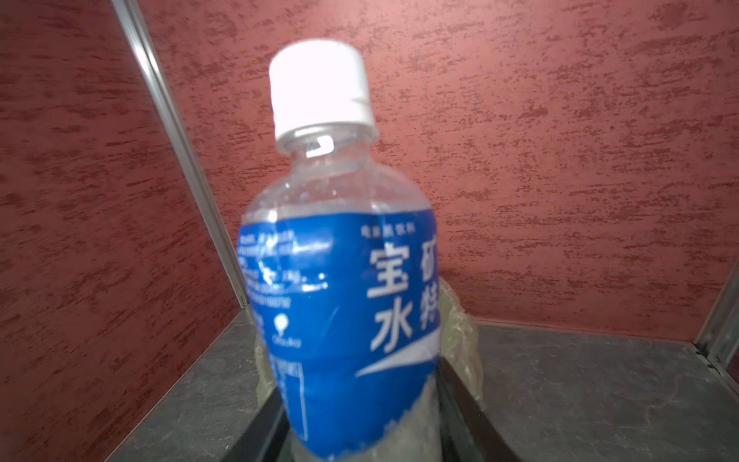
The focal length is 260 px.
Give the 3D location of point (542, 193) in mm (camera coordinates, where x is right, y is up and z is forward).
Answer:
(348, 58, 508)

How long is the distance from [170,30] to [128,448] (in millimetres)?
846

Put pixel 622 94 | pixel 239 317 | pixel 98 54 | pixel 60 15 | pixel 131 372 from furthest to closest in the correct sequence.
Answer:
pixel 239 317 > pixel 131 372 > pixel 98 54 > pixel 60 15 > pixel 622 94

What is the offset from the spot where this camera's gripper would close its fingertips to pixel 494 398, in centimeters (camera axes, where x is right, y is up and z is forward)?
(25.1, -26.4, 40.7)

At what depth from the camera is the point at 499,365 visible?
1.823ft

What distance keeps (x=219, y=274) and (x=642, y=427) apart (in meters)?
1.026

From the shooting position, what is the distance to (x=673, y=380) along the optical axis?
0.477 m

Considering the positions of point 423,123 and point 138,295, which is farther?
point 138,295

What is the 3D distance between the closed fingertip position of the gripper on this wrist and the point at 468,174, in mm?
507

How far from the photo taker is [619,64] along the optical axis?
0.399 m

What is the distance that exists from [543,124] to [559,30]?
0.427 feet

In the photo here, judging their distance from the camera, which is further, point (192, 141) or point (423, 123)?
point (192, 141)

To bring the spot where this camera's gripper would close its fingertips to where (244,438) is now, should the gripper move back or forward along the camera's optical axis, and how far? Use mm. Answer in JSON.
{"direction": "back", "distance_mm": 33}

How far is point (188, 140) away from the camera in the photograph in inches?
27.97

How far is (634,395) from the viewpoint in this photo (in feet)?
1.531

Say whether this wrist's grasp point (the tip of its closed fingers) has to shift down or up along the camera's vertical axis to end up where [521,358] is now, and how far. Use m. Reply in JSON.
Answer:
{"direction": "down", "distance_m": 0.221}

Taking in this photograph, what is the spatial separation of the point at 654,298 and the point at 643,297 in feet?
0.057

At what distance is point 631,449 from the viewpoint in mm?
407

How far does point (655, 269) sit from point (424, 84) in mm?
570

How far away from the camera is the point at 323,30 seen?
0.495 meters

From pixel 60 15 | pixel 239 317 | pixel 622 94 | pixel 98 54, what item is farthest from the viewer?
pixel 239 317

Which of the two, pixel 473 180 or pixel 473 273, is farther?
pixel 473 273

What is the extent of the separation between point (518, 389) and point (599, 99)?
509 mm

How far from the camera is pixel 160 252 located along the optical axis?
2.201ft

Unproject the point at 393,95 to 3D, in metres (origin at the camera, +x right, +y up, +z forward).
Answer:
(0.055, 0.235, 0.506)

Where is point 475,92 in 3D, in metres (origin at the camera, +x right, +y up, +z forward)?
(0.199, 0.222, 0.466)

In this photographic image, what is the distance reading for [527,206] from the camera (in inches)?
20.78
